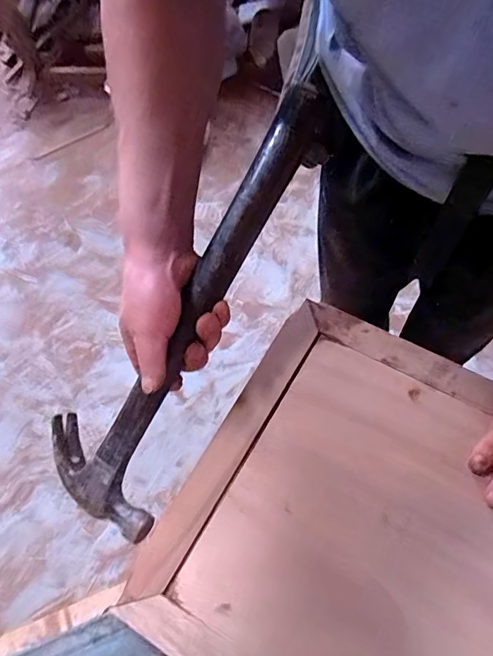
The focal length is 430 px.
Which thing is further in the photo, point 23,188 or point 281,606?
point 23,188

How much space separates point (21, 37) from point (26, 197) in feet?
2.011

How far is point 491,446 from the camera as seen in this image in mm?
353

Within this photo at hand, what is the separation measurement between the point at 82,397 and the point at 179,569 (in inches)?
37.93

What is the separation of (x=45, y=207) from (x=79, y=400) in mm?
677

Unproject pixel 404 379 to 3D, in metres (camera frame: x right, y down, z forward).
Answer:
(0.150, 0.051, 0.403)

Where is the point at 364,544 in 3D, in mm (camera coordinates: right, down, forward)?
(102, 188, 348)

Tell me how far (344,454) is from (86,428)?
95.9cm

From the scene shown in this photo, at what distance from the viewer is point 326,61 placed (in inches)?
19.18

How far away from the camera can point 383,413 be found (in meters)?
0.396

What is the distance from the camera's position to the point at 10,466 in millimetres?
1156

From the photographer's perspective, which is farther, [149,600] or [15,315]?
[15,315]

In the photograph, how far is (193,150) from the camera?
1.281ft

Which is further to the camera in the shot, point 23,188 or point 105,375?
point 23,188

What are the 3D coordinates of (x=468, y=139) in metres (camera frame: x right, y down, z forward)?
(0.161, -0.132, 0.331)

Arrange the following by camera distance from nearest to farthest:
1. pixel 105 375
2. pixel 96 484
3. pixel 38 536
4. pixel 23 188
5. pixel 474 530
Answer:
pixel 474 530 < pixel 96 484 < pixel 38 536 < pixel 105 375 < pixel 23 188

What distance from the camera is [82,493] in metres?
0.391

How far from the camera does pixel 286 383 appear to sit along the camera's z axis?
0.415m

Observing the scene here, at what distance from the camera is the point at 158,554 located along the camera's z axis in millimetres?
360

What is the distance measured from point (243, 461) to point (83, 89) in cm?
171.4

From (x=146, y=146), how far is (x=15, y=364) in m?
1.116

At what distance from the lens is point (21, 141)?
1657 millimetres

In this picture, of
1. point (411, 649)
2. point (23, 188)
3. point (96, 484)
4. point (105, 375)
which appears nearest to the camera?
point (411, 649)
